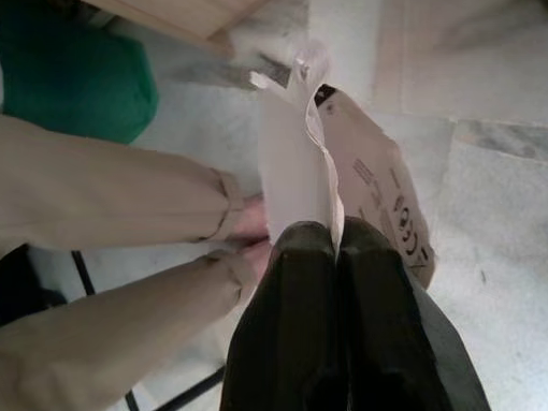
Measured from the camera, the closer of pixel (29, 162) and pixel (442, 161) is pixel (29, 162).
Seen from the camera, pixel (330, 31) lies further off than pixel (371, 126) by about 0.52 m.
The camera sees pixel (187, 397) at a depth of 0.72 m.
